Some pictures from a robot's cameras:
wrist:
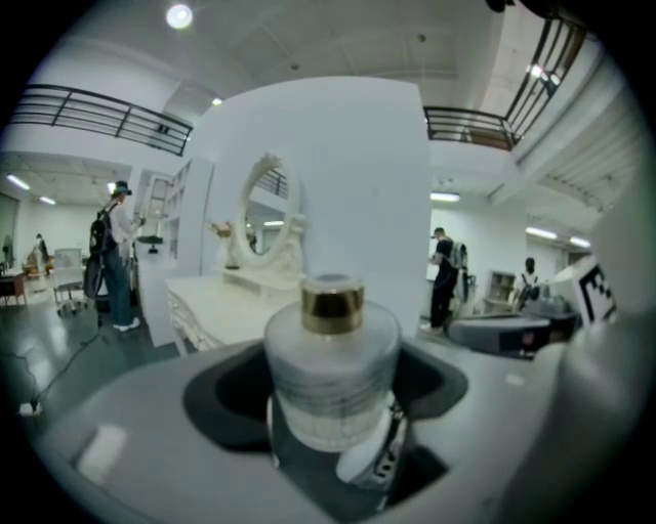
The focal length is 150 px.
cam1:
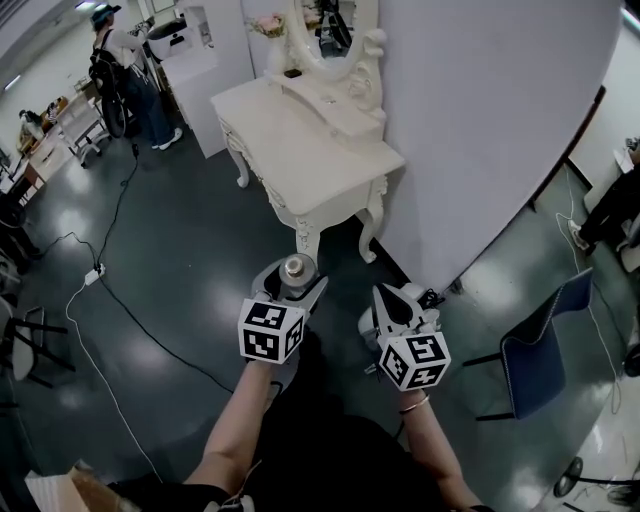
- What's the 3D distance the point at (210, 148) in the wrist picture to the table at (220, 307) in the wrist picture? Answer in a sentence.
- The point at (210, 148) in the wrist picture and the table at (220, 307) in the wrist picture are 83.3 inches apart.
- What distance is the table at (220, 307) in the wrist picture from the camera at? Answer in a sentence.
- The table at (220, 307) in the wrist picture has a depth from the camera of 21.4 inches.
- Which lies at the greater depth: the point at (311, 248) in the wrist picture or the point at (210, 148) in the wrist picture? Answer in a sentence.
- Of the point at (311, 248) in the wrist picture and the point at (210, 148) in the wrist picture, the one with the larger depth is the point at (210, 148) in the wrist picture.
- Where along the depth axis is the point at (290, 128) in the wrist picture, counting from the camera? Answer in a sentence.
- Relative to the camera, the point at (290, 128) in the wrist picture sits at a depth of 33.4 inches.
